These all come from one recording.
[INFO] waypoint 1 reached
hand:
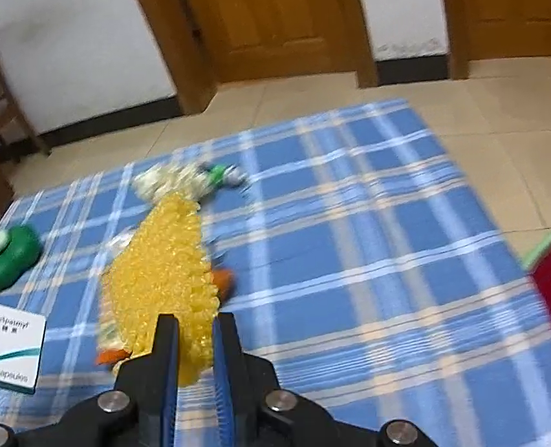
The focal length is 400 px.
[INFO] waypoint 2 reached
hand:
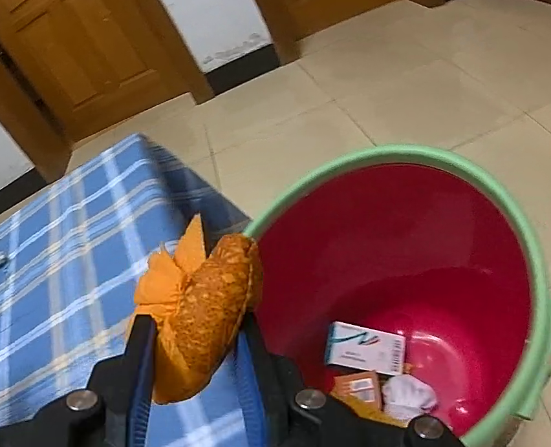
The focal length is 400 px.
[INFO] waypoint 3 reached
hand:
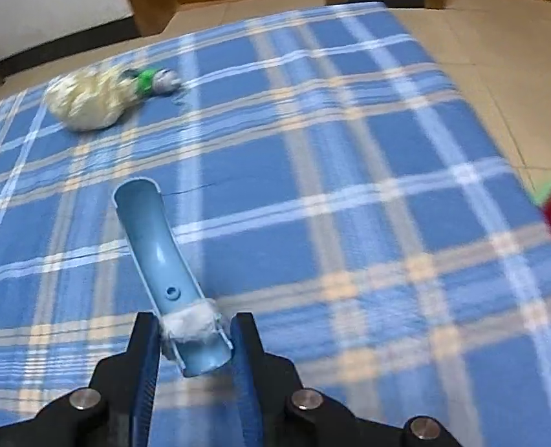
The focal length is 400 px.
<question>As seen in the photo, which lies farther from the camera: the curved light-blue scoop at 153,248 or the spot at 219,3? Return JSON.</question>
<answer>{"answer": "spot at 219,3"}</answer>
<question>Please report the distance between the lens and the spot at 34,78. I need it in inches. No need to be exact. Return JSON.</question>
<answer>{"answer_in": 68}</answer>
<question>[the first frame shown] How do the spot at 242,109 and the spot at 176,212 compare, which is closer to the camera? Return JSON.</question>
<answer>{"answer": "spot at 176,212"}</answer>
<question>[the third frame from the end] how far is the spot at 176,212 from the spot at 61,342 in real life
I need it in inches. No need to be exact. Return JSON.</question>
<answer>{"answer_in": 8}</answer>
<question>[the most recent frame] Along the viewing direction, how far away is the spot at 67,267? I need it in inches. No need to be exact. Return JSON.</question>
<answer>{"answer_in": 8}</answer>
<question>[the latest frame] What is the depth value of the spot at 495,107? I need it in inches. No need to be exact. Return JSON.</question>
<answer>{"answer_in": 41}</answer>
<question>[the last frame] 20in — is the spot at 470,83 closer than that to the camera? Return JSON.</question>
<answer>{"answer": false}</answer>
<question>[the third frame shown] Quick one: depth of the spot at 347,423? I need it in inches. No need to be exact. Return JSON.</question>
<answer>{"answer_in": 3}</answer>
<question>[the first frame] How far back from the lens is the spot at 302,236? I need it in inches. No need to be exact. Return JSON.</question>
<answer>{"answer_in": 12}</answer>
